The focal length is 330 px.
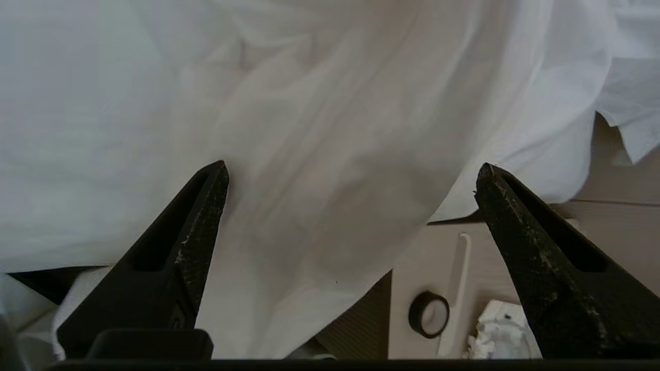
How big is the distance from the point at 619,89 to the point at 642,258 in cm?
35.8

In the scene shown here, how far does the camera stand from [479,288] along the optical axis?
447 mm

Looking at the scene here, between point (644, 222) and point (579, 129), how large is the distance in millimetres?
277

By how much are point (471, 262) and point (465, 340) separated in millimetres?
106

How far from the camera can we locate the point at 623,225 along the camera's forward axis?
597mm

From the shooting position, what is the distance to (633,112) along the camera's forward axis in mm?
461

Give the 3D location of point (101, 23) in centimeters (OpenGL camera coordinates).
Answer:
(-11.0, 7.9, -15.9)

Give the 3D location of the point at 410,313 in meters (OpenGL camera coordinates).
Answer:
(0.096, -0.151, -0.398)

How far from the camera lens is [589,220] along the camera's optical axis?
0.637 m

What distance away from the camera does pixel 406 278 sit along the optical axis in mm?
404

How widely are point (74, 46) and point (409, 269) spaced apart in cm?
37.3

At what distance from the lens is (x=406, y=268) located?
40.7cm

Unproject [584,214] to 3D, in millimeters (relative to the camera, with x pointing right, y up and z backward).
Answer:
(497, -52, -643)

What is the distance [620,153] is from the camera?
58.8cm

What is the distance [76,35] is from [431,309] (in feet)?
1.323

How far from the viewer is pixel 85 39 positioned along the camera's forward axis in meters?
0.158

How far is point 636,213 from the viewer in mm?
582

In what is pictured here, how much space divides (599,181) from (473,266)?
38.2 cm
